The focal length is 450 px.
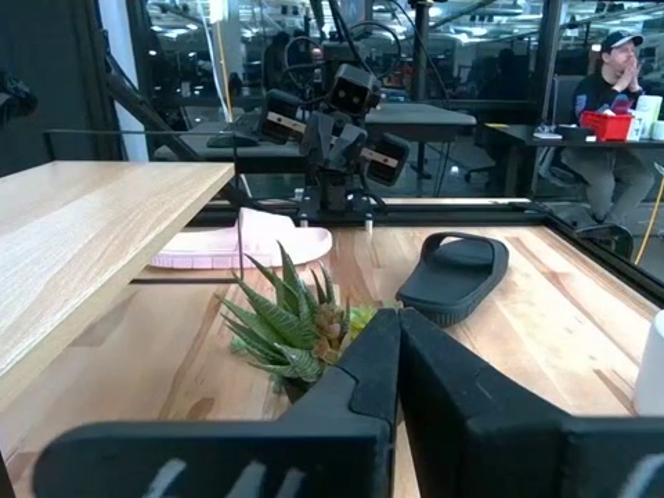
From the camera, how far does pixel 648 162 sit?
2.545 meters

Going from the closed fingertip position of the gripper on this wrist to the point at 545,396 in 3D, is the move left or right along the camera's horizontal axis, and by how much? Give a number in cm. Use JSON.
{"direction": "right", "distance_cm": 16.0}

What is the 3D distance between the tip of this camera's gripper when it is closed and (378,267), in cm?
50.9

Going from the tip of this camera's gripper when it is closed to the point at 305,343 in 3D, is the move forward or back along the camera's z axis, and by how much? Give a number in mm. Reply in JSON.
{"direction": "forward", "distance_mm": 180}

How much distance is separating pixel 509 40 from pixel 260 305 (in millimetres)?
3989

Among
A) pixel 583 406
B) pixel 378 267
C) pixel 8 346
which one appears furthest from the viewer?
pixel 378 267

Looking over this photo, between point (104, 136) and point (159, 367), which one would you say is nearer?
point (159, 367)

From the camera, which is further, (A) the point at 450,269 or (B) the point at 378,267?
(B) the point at 378,267

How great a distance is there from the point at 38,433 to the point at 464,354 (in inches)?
14.26

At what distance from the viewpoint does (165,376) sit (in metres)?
0.391

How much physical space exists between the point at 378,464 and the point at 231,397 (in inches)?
13.89

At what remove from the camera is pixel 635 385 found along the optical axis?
35.3cm

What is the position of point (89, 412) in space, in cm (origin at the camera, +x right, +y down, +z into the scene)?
(-18.4, 12.5, 35.0)

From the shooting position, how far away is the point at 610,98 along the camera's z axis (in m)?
2.684

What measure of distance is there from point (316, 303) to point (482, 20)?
13.026ft

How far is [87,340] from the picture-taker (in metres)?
0.447

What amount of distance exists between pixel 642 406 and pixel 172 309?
455 millimetres

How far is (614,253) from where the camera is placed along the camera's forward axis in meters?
0.617

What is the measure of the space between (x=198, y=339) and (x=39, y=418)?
14.0 centimetres

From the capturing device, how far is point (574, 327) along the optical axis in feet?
1.528

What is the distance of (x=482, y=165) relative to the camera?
354.2cm

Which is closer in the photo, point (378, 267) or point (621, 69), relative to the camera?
point (378, 267)

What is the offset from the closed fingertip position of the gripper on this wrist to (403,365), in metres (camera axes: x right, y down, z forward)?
(-0.003, 0.004, -0.022)

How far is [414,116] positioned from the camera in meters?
1.235

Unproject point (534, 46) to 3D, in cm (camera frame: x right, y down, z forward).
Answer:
(165.3, -165.2, 354.7)

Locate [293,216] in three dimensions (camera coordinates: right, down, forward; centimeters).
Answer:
(-6.3, -5.5, 77.3)

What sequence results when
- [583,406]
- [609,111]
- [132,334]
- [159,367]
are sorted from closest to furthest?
[583,406], [159,367], [132,334], [609,111]
